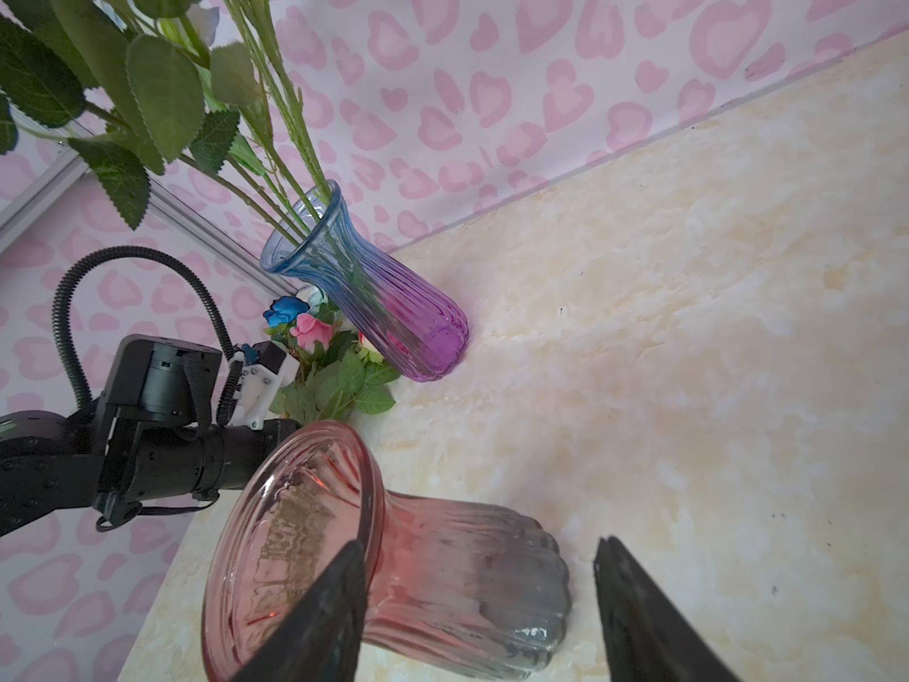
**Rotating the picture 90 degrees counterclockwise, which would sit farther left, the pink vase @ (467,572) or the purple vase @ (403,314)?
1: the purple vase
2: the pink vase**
1

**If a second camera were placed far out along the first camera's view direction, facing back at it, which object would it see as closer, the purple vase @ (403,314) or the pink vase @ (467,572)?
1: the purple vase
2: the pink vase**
1

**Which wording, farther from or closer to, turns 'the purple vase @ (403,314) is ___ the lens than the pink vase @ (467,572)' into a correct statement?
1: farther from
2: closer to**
1

